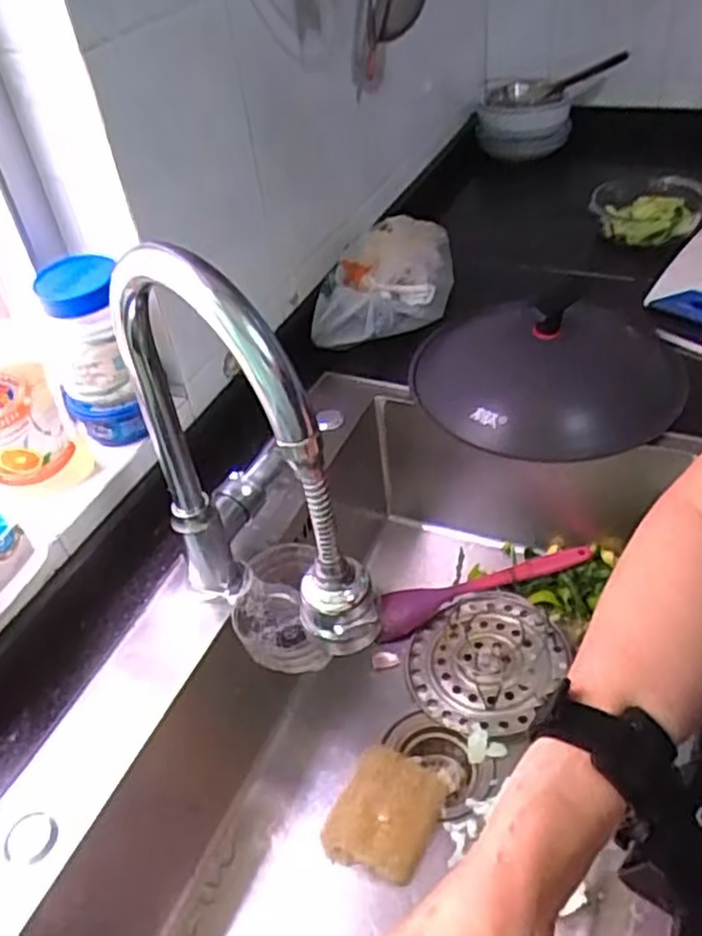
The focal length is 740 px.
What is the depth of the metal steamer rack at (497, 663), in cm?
79.5
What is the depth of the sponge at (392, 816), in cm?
67.8
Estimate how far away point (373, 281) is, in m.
0.870
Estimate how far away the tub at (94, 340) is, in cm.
66.0
